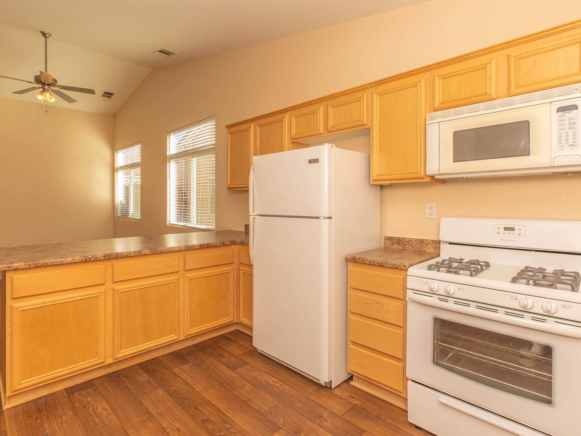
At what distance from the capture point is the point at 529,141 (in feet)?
6.02

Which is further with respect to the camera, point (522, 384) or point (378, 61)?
point (378, 61)

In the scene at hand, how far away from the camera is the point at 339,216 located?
7.70ft

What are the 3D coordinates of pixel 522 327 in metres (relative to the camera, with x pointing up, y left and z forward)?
(-0.51, -1.06, 1.60)

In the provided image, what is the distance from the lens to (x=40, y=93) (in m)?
4.08

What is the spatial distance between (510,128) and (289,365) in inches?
83.7

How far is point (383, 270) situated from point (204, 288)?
64.1 inches

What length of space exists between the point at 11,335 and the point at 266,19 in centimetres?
328

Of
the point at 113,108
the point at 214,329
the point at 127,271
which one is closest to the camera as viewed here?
the point at 127,271

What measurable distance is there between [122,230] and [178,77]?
364cm

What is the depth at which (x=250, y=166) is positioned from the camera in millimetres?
3524

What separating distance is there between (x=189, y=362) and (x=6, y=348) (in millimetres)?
1211

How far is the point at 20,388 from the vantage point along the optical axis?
1.97m

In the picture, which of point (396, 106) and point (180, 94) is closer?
point (396, 106)

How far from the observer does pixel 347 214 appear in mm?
2412

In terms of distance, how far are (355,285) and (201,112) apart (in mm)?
3652

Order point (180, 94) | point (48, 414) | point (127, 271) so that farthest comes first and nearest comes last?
point (180, 94)
point (127, 271)
point (48, 414)

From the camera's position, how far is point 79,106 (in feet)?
22.0

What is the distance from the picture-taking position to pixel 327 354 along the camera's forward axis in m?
2.30

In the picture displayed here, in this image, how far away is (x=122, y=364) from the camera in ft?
8.25

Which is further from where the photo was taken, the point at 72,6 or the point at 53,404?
the point at 72,6

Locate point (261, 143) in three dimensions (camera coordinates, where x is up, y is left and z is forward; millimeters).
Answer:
(768, 305, 3416)

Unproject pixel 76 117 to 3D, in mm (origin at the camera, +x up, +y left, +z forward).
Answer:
(2142, 4573, 6821)
